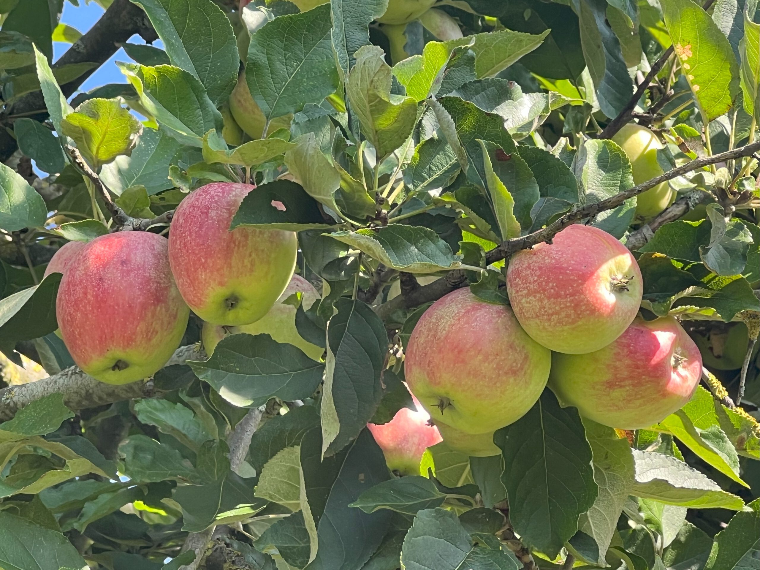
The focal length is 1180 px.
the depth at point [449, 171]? 64 cm.
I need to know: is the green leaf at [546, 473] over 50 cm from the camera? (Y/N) Y.
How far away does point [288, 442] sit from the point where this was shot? 69 cm.
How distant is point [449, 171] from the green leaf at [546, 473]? 17 cm.
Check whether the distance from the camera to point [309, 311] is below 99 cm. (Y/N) Y.
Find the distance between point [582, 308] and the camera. 56 cm.
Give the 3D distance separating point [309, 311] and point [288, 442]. 9 cm.
